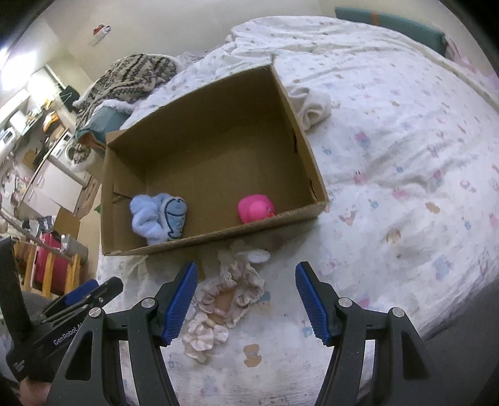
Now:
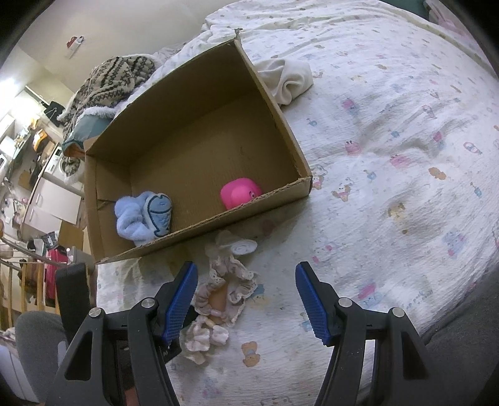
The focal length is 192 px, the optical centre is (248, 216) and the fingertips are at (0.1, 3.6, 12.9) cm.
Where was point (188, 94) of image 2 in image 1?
[218, 108]
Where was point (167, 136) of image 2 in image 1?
[189, 144]
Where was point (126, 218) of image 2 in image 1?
[143, 216]
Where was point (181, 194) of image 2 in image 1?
[196, 201]
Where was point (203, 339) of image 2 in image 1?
[207, 338]
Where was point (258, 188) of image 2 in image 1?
[273, 205]
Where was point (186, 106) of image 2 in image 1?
[213, 119]
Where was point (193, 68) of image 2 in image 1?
[226, 85]
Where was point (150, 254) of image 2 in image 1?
[158, 253]
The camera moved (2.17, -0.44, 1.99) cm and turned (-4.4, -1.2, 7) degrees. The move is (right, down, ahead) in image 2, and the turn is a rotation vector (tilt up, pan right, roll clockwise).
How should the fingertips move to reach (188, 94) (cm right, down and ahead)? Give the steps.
In image 1: (218, 108)
Lens distortion: too large to triangulate
Depth by eye ~ 20.9 cm
Right of the camera ~ -7.9 cm
Down from the camera ~ -16.2 cm
Offset = (right, down, depth) - fingertips = (-7.9, -16.2, 20.9) - (0.1, 3.6, 12.9) = (-8.0, -19.8, 8.0) cm
Between the fingers? no
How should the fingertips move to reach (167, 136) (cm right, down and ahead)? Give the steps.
In image 1: (189, 144)
Lens distortion: too large to triangulate
Depth by eye ~ 27.9 cm
Right of the camera ~ -13.4 cm
Down from the camera ~ -13.2 cm
Offset = (right, down, depth) - fingertips = (-13.4, -13.2, 27.9) - (0.1, 3.6, 12.9) = (-13.5, -16.8, 15.0) cm
Between the fingers? no
